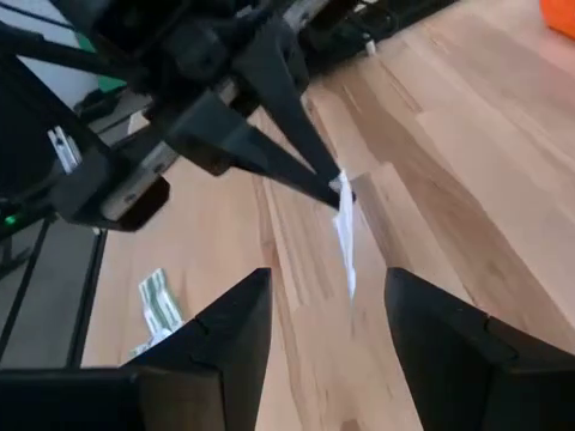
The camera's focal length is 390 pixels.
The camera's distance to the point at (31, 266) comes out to 231.6 cm.
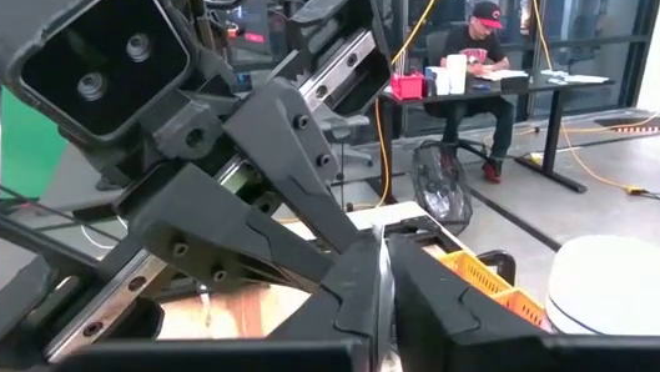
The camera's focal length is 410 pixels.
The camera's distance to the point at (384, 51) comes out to 18.4 cm.
